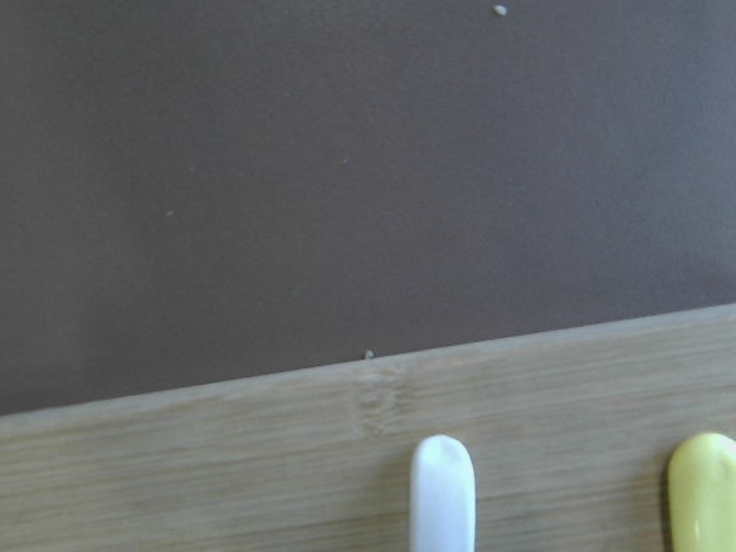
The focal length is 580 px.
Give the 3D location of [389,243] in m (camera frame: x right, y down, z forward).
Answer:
(0.007, -0.010, 0.178)

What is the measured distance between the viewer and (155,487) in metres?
0.164

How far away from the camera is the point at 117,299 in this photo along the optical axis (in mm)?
179

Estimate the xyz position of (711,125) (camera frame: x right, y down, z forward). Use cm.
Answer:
(10.3, -4.6, 17.5)

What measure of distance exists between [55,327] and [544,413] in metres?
0.149

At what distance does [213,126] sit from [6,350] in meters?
0.095

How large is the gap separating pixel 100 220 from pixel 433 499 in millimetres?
128

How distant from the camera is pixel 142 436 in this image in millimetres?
164

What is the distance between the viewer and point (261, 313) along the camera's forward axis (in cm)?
17.9

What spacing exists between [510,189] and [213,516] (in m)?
0.129

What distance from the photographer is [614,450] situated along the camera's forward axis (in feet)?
0.532

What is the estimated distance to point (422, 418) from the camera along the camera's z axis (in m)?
0.163

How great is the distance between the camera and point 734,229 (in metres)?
0.176

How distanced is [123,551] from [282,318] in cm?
8.0

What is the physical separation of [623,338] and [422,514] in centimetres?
7.4

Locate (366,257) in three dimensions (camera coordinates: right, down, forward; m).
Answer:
(0.000, -0.006, 0.178)

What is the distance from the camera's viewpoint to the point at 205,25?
0.578 feet

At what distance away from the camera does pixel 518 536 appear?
16.3cm
